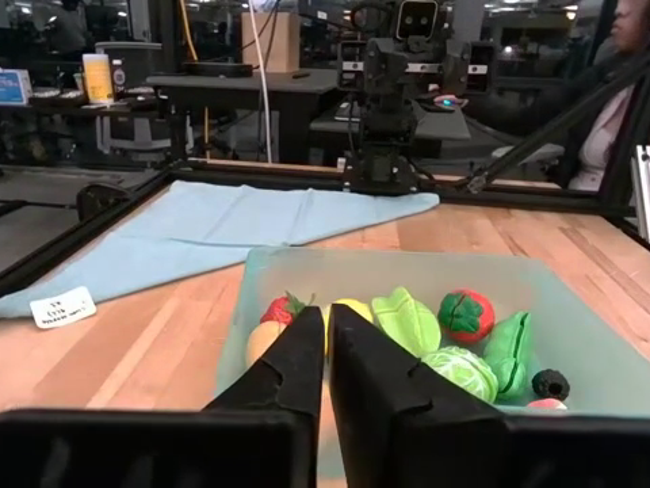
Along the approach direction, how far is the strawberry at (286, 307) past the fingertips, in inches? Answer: 9.2
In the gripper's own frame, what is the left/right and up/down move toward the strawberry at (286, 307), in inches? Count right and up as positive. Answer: (-0.4, -4.6)
